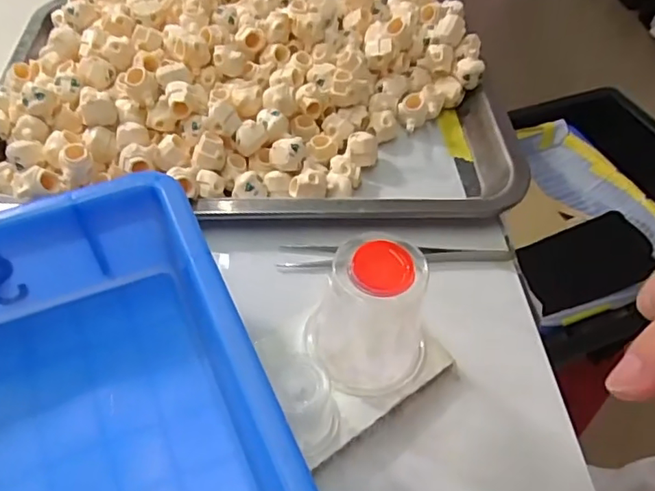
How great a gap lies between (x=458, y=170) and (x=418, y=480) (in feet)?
0.706

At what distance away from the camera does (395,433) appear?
0.249m

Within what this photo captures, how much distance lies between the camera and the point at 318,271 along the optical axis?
0.311 meters

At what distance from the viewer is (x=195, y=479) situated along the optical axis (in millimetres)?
226

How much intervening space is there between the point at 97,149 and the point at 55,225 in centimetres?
9.3

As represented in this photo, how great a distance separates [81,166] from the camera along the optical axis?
31.2cm

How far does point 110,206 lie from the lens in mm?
257

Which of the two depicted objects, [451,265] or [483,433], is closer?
[483,433]

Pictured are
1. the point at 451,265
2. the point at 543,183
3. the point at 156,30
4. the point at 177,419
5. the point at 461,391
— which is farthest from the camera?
the point at 543,183

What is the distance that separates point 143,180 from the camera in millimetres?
260

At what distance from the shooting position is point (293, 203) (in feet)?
1.052

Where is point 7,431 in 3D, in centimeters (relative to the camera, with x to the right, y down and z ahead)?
(-14.8, 8.6, 23.3)

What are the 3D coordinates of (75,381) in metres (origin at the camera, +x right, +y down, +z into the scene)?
(-0.123, 0.066, 0.250)

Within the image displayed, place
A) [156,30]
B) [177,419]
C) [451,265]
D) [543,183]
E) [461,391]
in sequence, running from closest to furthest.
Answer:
[177,419]
[461,391]
[451,265]
[156,30]
[543,183]

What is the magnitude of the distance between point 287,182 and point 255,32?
0.388 ft

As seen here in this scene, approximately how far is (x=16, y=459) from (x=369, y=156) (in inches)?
10.35

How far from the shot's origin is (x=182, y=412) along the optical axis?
0.245 m

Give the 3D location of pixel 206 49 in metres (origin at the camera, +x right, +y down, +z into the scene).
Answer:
(-0.081, -0.128, 0.368)

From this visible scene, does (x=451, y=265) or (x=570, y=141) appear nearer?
(x=451, y=265)

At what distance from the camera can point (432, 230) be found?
336 millimetres

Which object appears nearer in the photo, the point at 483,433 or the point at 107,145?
the point at 483,433

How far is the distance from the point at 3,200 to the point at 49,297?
0.247 feet

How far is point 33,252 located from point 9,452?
0.310 feet
